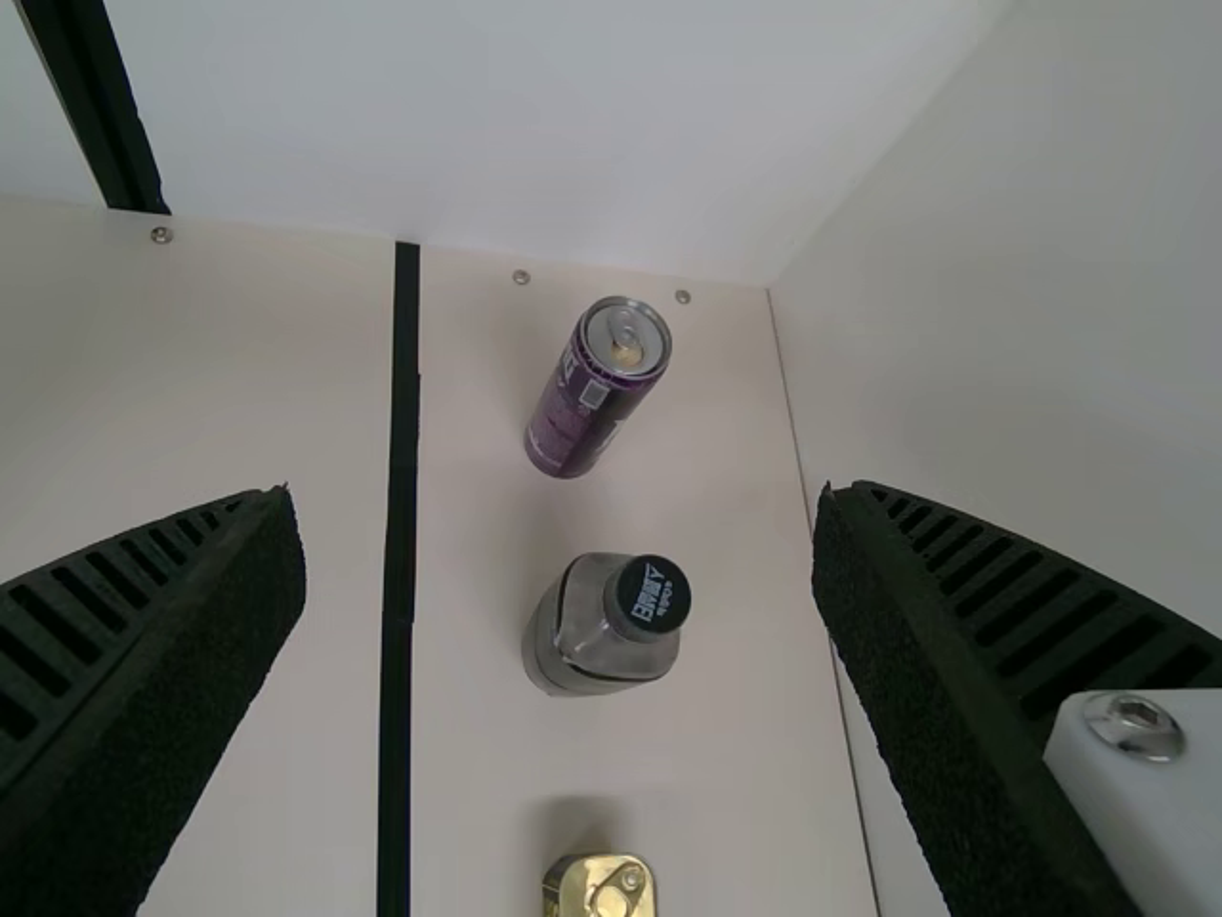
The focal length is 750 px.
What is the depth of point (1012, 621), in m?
0.080
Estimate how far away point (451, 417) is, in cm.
53.8
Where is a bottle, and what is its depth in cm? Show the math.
Pixel: (600, 635)
Opposite edges: (607, 553), (607, 692)
Apparent size = 692 - 553 = 139 px
True size: about 7.4 cm
Depth = focal length * true size / apparent size = 750 * 7.4 / 139 = 39.9 cm
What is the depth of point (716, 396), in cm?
61.7
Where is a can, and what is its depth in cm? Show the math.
Pixel: (617, 352)
Opposite edges: (558, 362), (628, 412)
Apparent size = sqrt((628 - 558)^2 + (412 - 362)^2) = 86 px
True size: about 5.1 cm
Depth = focal length * true size / apparent size = 750 * 5.1 / 86 = 44.5 cm
